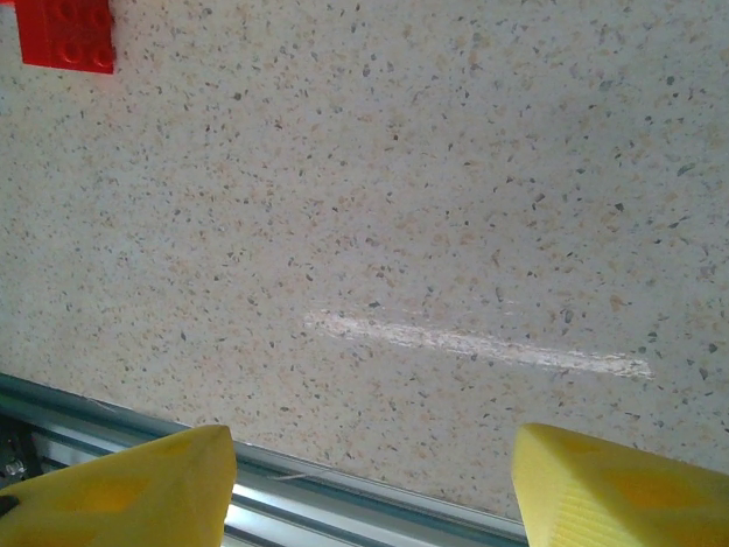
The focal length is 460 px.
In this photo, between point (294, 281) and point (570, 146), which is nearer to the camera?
point (570, 146)

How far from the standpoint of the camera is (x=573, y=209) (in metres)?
0.161

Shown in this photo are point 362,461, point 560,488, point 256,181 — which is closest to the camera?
point 560,488

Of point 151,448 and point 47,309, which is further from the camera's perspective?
point 47,309

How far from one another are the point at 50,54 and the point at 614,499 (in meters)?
0.254

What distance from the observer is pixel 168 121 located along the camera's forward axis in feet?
0.730

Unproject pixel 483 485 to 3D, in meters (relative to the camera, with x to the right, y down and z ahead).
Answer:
(0.055, 0.098, 0.208)

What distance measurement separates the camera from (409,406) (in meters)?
0.212

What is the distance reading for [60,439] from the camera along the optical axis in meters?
0.355

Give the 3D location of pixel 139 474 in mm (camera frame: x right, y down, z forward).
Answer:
(-35, 31, 70)

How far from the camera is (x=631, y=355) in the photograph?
0.166 metres

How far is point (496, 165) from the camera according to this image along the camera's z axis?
0.549 feet

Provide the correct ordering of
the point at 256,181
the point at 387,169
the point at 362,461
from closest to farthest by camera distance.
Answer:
the point at 387,169 → the point at 256,181 → the point at 362,461

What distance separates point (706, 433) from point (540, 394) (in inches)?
2.25

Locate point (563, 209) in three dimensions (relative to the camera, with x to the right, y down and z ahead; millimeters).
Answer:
(71, -23, 162)

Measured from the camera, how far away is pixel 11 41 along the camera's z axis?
0.251 meters

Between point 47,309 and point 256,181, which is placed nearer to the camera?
point 256,181

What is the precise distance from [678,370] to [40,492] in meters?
0.186

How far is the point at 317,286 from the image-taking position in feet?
0.703

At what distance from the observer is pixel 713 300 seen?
15.1 cm

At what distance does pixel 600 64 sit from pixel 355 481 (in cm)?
21.8

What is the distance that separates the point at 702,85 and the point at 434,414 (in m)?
0.157

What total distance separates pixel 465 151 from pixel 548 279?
5.7 cm
